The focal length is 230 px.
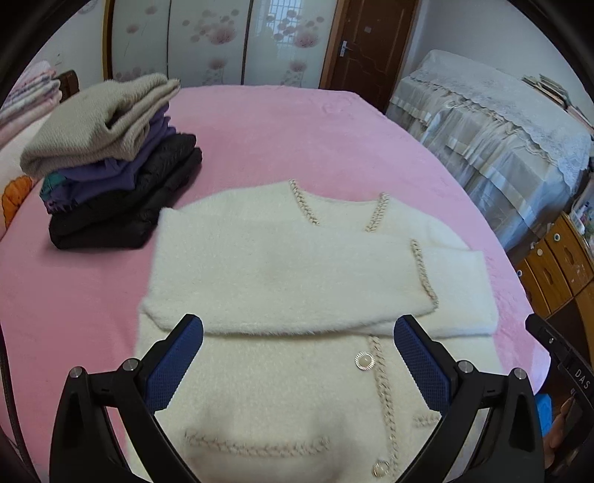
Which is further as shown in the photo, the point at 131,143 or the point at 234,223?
the point at 234,223

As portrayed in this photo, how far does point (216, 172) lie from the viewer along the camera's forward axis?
1.468 feet

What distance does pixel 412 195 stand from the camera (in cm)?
48.6

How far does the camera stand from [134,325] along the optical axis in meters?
0.228

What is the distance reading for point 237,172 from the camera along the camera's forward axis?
454mm

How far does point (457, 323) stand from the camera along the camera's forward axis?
0.283 metres

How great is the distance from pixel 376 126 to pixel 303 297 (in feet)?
2.647

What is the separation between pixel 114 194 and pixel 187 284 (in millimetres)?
188

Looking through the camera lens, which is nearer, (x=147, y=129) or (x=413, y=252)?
(x=147, y=129)

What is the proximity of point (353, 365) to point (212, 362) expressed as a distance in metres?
0.156

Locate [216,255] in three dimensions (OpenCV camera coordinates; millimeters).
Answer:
(-109, 5, 294)

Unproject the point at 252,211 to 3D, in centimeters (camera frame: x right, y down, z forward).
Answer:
(-7.2, -6.3, 35.8)

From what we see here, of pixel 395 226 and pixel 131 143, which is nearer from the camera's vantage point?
pixel 131 143

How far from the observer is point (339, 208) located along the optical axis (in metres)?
0.410

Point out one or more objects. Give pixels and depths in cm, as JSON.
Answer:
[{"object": "pink bedspread", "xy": [304, 126], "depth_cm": 67.0}]

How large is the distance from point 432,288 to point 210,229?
353mm

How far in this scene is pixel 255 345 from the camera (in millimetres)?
233

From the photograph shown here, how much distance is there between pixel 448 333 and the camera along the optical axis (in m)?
0.272
